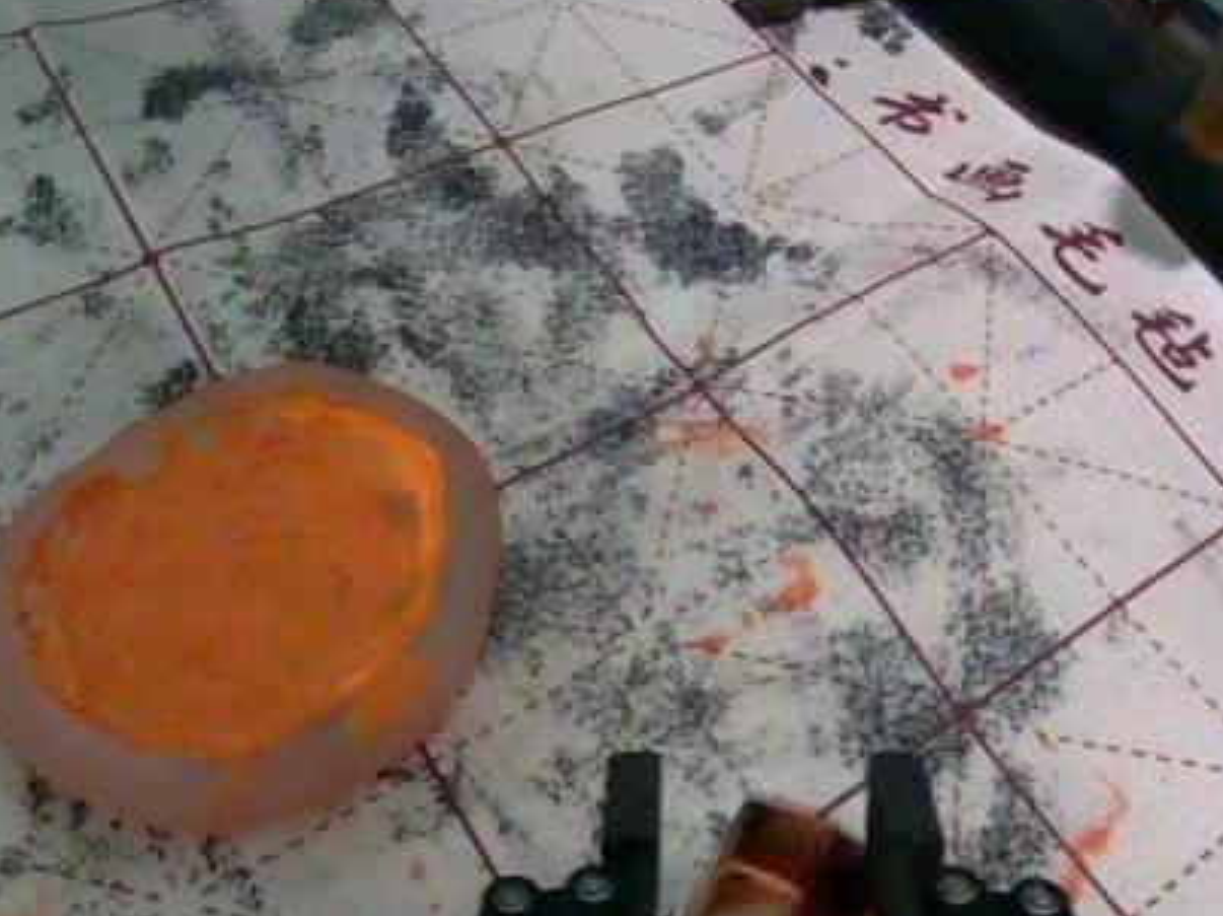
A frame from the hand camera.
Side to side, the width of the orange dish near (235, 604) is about 102 millimeters.
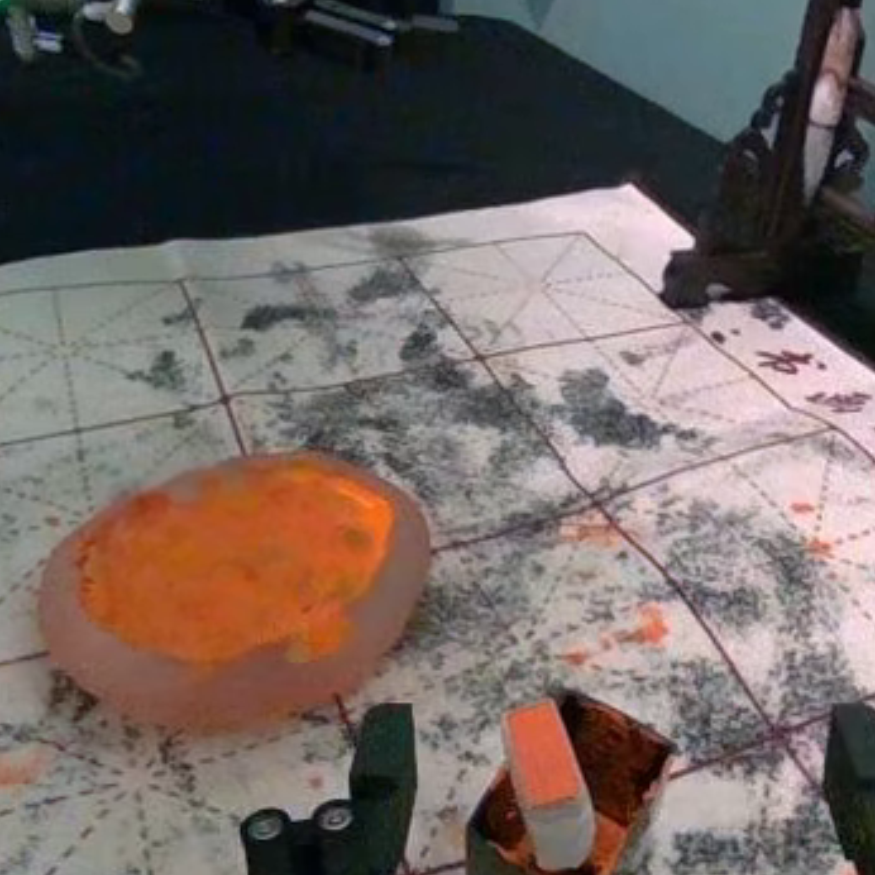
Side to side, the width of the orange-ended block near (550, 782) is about 11 millimeters.
